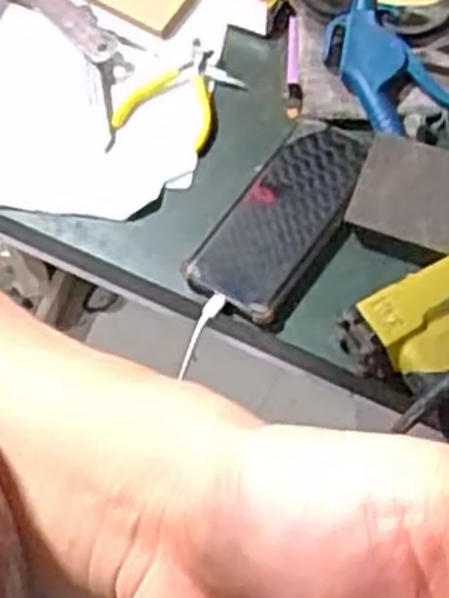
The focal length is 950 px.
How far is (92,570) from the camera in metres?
0.212

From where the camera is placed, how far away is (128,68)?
81.2 centimetres

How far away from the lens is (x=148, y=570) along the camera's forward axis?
19.9 centimetres

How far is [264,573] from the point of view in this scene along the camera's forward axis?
0.165 metres

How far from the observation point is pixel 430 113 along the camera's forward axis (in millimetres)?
740

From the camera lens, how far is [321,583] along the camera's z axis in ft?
0.518

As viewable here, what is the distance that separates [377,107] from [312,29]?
92mm

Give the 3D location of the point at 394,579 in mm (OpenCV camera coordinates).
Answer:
(28, 46, 150)

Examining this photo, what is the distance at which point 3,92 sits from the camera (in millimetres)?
849

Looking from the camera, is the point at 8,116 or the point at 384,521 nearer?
the point at 384,521

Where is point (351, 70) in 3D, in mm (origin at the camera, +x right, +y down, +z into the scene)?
(98, -174, 744)

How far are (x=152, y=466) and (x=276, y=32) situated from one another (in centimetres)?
66.5

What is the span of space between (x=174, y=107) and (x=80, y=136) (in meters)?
0.081

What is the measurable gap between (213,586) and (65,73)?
70.4 centimetres

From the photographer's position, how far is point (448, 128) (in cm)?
74.3

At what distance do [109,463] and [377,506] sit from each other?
84 mm

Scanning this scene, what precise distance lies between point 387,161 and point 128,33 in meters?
0.270

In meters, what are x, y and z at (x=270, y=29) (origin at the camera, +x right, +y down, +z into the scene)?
(0.039, -0.223, 0.820)

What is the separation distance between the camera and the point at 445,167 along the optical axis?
670 mm
